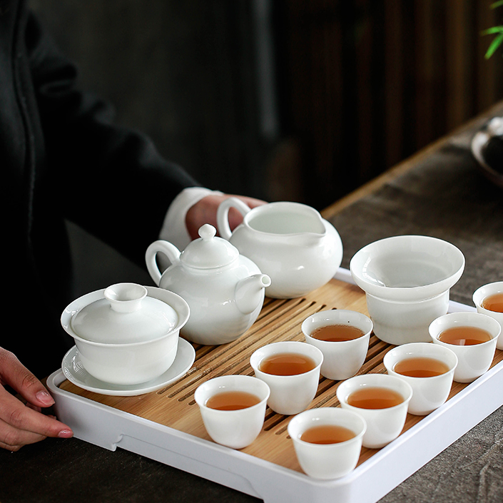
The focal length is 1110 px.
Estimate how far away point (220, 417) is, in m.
0.815
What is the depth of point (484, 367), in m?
0.894
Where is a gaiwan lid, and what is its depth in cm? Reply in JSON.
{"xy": [124, 316], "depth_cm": 86.9}
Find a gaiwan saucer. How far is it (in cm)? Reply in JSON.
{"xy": [127, 390], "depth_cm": 88.2}
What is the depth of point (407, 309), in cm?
93.1
